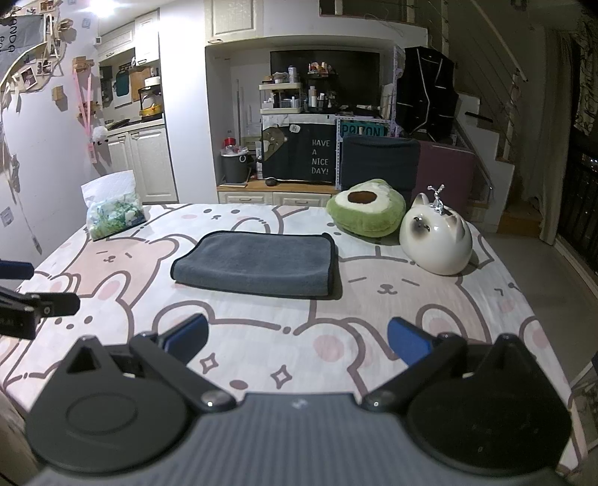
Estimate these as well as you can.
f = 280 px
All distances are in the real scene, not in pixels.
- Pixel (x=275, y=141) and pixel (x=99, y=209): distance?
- approx 176.6 cm
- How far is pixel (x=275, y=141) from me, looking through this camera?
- I'd say 215.2 cm.
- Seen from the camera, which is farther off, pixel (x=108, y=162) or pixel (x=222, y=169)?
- Pixel (x=222, y=169) is deeper.
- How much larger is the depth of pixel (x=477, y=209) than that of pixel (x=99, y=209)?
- It's 146.1 cm farther away.
